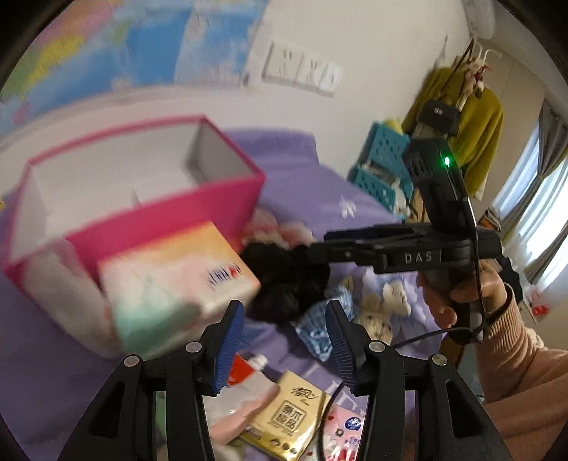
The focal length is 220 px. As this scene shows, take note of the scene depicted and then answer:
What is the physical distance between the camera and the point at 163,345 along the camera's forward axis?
128mm

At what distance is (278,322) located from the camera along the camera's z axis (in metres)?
0.221

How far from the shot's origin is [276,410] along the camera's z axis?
0.471 ft

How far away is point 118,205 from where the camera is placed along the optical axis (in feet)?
0.770

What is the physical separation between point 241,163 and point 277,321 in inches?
7.17

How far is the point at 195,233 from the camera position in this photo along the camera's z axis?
0.198m

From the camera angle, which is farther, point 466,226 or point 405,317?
point 405,317

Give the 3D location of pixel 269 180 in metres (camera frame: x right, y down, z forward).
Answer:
(-0.030, -0.133, 0.405)

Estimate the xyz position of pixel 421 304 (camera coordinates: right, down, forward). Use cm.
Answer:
(22.5, 9.1, 30.4)

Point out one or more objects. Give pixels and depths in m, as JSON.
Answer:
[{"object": "tissue pack", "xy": [178, 284], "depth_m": 0.157}]

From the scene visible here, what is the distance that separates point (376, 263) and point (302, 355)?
12.3 cm

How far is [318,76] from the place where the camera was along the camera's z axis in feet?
1.298

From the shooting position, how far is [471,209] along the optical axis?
0.125 metres

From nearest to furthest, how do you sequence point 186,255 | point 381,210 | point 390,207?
1. point 186,255
2. point 381,210
3. point 390,207

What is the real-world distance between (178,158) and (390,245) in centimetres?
32.1

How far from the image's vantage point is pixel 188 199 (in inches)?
6.40

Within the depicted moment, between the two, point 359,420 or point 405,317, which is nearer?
point 359,420

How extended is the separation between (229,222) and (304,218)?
0.503 feet
